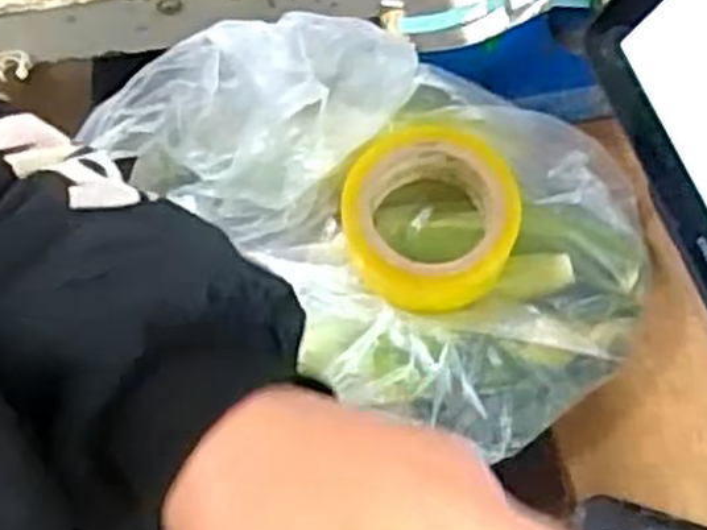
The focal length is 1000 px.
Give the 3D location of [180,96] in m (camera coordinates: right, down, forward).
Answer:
(-0.107, -0.105, 0.634)

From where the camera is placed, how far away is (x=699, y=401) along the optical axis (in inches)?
26.30

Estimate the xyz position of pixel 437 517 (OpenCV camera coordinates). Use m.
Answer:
(0.024, 0.070, 0.277)

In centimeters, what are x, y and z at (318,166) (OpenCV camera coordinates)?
(-2.1, -6.3, 64.6)

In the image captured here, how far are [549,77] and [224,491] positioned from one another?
53.6 cm

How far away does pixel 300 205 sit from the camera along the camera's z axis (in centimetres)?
66.2

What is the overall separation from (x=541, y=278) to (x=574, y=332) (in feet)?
0.135

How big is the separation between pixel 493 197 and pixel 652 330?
0.536ft

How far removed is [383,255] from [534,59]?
0.215 metres

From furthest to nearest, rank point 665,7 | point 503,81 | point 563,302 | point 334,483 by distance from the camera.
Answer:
point 503,81, point 563,302, point 665,7, point 334,483

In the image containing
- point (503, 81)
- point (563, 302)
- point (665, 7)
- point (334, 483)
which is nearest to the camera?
point (334, 483)

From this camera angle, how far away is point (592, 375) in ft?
2.124

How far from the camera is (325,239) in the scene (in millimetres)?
669

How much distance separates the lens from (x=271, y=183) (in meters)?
0.657

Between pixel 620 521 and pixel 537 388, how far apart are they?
10.3 centimetres

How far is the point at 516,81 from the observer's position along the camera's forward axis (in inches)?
29.00

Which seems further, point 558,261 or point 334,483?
point 558,261

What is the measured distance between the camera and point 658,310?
2.269 feet

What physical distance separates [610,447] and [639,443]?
0.064 feet

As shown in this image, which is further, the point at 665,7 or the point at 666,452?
the point at 666,452

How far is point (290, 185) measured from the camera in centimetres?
65.5

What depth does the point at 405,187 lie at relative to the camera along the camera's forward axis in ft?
2.188

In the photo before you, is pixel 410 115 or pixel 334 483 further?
pixel 410 115
